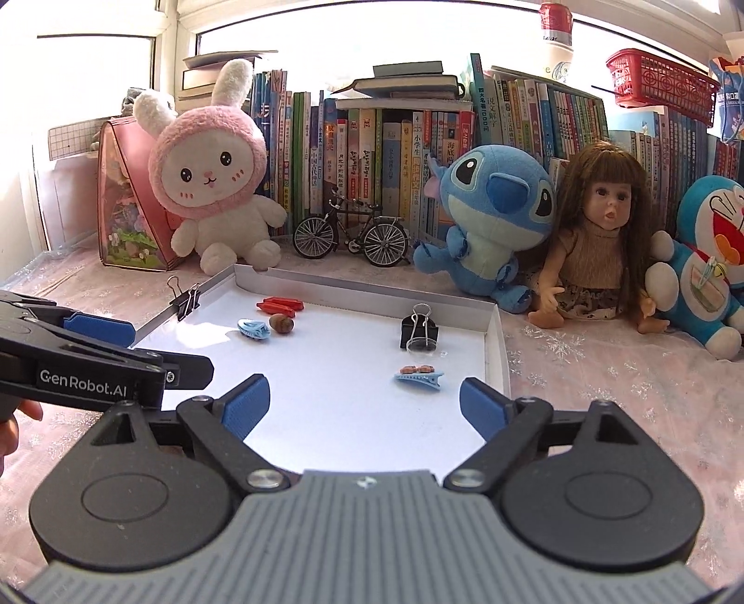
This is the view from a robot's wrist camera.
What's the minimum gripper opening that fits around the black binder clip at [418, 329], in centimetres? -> about 3.3 centimetres
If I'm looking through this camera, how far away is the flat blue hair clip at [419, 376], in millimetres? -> about 264 millimetres
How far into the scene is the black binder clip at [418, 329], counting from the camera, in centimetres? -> about 31.1 centimetres
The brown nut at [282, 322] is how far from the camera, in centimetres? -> about 31.8 centimetres
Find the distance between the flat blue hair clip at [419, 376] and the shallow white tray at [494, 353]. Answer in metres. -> about 0.072 metres
